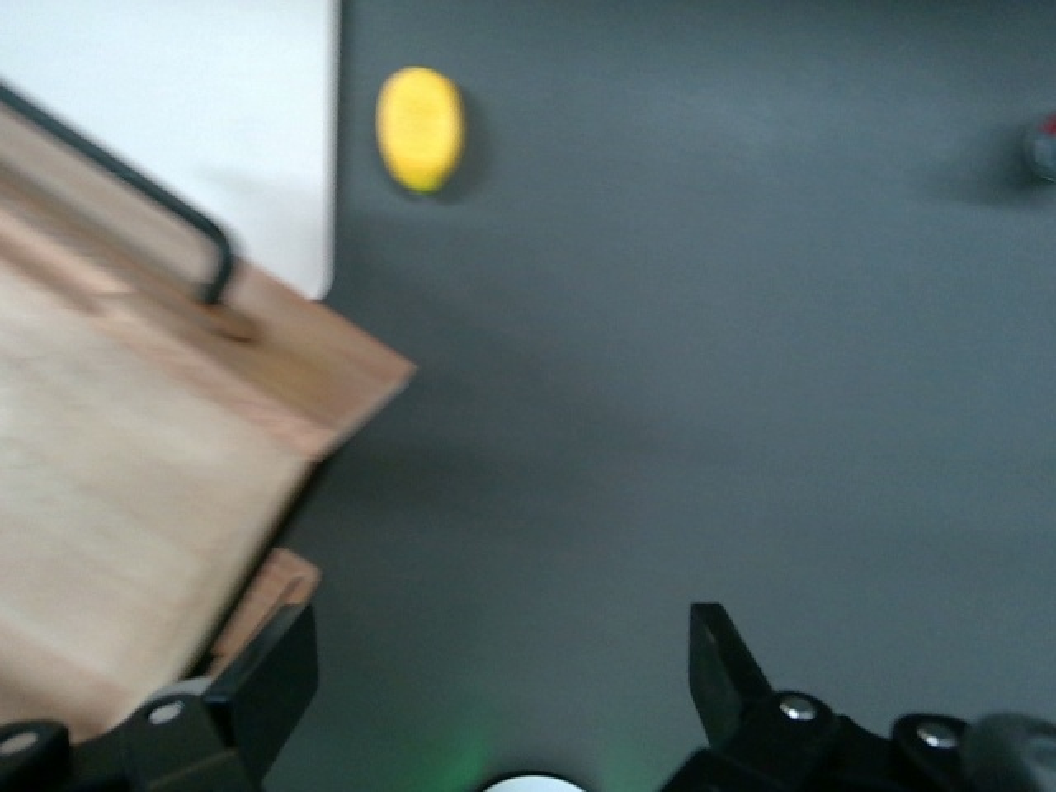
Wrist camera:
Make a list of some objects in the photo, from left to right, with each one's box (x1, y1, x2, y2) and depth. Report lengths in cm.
white board: [0, 0, 338, 297], 48.1 cm
wooden box: [0, 107, 411, 738], 33.6 cm
yellow lemon: [376, 66, 465, 193], 44.5 cm

